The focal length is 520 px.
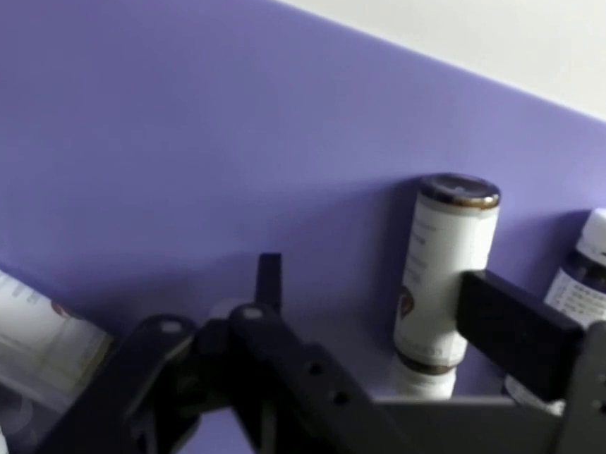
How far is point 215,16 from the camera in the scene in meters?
0.146

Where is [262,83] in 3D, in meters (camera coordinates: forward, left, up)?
(0.154, 0.012, 0.043)

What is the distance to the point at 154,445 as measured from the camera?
98 mm

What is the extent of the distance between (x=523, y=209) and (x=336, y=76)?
0.078m

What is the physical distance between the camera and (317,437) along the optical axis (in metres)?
0.081

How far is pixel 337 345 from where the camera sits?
0.193 m

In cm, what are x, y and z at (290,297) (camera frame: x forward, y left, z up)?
(18.3, 0.5, -2.5)

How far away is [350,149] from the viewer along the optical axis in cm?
16.4

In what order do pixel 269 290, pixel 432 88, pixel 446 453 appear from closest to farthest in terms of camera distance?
1. pixel 446 453
2. pixel 269 290
3. pixel 432 88

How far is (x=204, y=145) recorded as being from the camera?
160 mm

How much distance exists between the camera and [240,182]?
0.544 feet

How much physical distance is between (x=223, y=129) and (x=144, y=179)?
3.0 cm

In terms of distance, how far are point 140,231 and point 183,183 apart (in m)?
0.023

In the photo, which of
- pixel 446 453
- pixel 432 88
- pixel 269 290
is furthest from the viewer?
pixel 432 88

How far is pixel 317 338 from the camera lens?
19.1cm

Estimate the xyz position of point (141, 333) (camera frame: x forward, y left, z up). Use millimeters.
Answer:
(112, 36, -23)

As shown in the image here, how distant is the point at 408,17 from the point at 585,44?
5.4 cm

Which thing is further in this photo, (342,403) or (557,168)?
(557,168)

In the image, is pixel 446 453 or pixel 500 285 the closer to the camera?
pixel 446 453

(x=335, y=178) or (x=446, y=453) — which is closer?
(x=446, y=453)

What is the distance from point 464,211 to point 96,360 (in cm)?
12.5

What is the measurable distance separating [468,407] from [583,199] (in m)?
0.110

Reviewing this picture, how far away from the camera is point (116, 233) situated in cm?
16.9
